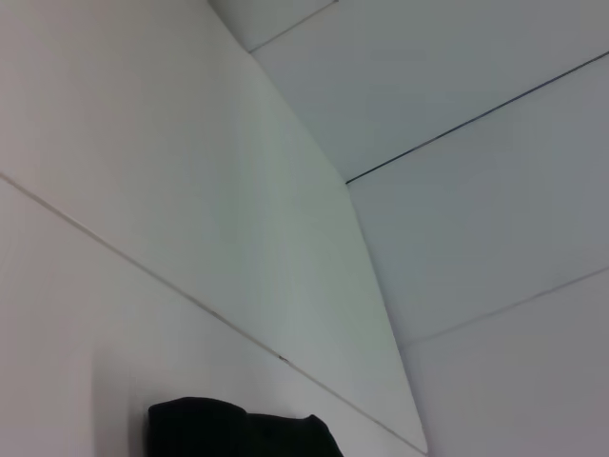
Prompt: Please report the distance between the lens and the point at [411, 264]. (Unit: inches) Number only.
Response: 41.7

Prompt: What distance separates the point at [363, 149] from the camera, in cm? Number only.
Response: 113.0

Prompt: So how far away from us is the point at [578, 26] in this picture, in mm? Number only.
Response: 976

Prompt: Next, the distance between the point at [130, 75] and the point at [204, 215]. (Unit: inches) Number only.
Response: 5.4

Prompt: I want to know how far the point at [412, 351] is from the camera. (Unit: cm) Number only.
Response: 99.0

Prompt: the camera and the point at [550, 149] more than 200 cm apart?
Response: no

